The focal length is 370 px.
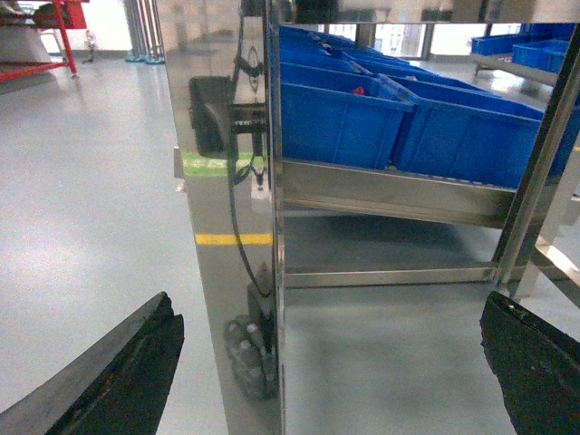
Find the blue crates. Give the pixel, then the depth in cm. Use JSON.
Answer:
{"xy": [340, 122], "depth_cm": 79.2}

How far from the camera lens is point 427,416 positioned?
2.144ft

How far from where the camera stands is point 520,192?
0.815m

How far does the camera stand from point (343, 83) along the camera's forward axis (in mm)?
1062

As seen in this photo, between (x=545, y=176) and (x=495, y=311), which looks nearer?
(x=495, y=311)

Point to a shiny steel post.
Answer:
(231, 227)

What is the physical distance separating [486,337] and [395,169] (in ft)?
2.677

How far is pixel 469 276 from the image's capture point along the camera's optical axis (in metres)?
0.927

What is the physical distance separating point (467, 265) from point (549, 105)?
40.5cm

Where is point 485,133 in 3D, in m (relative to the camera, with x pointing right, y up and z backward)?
(0.432, 0.211, -0.832)

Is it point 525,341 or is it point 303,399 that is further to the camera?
point 303,399

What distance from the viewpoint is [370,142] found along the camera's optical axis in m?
0.825

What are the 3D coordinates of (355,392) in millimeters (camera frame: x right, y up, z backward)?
(112, -319, -690)

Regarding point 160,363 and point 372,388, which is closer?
point 160,363

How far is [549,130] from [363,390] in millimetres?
636

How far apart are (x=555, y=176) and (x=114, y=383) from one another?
0.867m

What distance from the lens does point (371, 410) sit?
66.2 cm

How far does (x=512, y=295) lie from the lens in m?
0.873

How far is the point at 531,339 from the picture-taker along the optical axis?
0.082 m
